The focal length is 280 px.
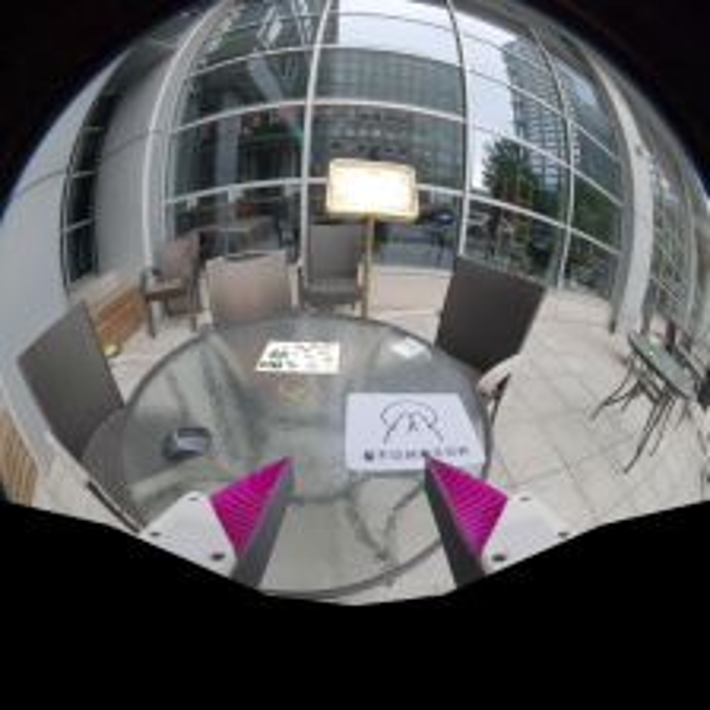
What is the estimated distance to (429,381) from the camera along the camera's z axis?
0.676 metres

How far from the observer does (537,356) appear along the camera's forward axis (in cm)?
240.7

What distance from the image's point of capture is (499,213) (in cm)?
280.9

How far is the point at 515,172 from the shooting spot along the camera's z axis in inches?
98.30

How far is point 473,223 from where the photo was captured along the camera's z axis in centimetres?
288.6

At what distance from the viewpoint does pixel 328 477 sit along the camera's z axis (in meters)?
0.433

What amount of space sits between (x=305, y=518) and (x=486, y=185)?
364.9cm

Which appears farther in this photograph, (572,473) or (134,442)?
(572,473)

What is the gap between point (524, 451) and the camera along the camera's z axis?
4.543ft

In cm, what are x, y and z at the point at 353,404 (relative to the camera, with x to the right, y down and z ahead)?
(-0.5, 10.9, 59.8)

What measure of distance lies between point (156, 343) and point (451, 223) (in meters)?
3.577

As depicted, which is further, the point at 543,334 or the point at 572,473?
the point at 543,334

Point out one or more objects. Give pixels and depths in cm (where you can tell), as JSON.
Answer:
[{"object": "round glass tabletop", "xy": [191, 429]}, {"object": "white mat", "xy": [416, 432], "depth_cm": 52.7}, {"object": "glass-fronted building", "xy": [350, 96]}]

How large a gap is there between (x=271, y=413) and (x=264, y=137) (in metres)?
3.344

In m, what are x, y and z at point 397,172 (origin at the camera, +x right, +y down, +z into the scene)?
(0.210, -0.905, 1.158)

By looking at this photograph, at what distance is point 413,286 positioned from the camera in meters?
3.135

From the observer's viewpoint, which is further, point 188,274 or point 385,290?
point 385,290

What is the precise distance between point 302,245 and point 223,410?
99.59 inches
